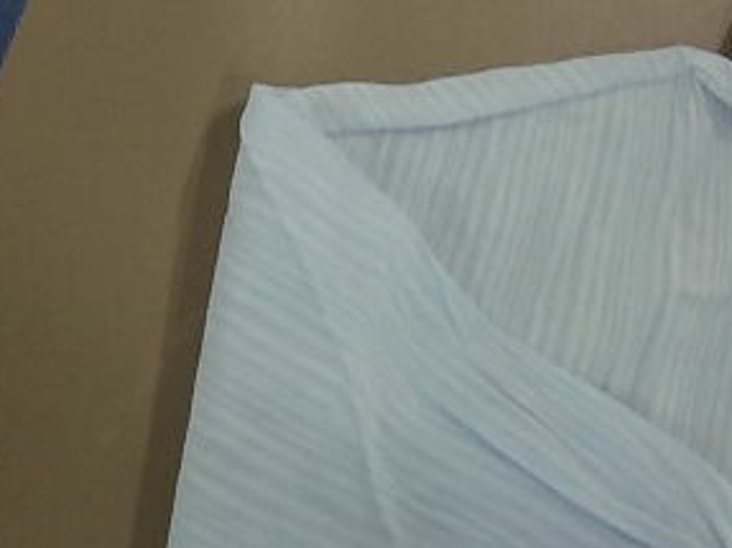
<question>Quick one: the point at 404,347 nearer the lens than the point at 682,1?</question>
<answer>Yes</answer>
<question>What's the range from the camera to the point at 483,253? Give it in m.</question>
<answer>0.361</answer>
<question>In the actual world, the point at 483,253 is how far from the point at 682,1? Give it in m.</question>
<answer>0.122</answer>
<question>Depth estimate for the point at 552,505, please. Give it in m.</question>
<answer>0.347</answer>
